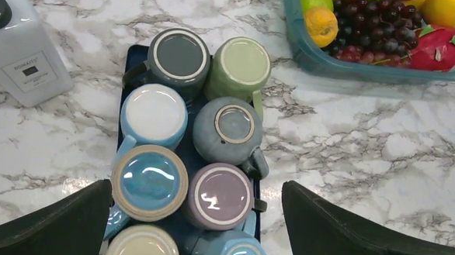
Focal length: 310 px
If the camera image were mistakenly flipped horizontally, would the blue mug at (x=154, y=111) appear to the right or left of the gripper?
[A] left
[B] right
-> B
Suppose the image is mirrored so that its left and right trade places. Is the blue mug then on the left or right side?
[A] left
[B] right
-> B
